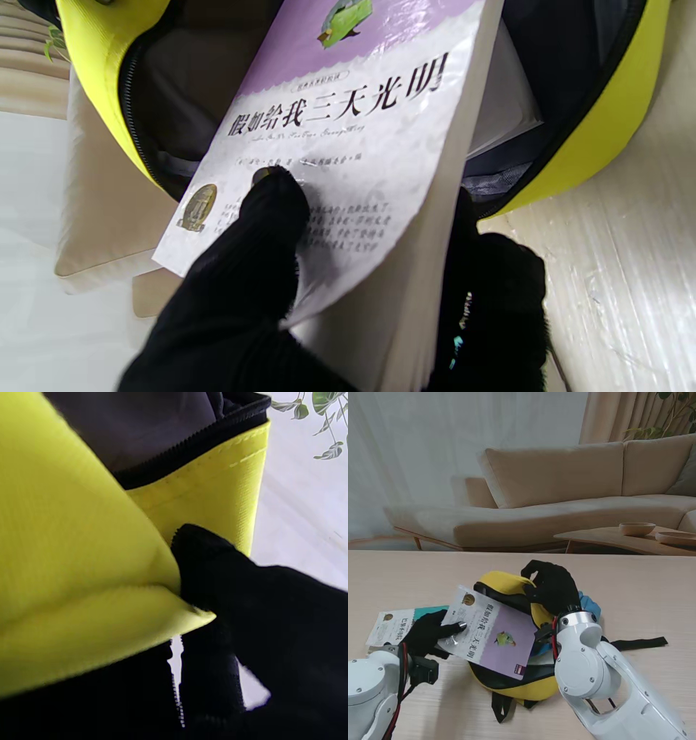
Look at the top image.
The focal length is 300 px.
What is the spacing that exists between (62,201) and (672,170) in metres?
0.645

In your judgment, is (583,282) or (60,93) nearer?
(583,282)

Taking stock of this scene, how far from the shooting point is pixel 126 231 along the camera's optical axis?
0.462 metres

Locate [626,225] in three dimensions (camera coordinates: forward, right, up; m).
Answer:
(0.155, 0.155, -0.012)

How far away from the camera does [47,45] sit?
477 mm

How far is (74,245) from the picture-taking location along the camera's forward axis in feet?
1.392

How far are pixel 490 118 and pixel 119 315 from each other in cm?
53.8

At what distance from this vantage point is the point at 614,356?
160 mm

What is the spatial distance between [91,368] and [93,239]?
18.2 centimetres

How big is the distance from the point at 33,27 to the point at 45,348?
19.71 inches

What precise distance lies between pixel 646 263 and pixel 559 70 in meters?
0.111

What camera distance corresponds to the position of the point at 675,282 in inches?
5.45

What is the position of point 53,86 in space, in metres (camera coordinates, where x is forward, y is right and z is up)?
(0.472, -0.453, 0.188)

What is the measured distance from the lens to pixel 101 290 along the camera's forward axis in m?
0.438

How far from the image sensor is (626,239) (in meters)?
0.155

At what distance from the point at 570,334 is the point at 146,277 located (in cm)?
52.9

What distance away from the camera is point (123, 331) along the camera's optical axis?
439 mm

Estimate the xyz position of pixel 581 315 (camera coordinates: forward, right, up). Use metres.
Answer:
(0.175, 0.147, -0.068)

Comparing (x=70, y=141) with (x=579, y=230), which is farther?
(x=70, y=141)

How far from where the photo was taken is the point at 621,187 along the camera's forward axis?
15.7cm
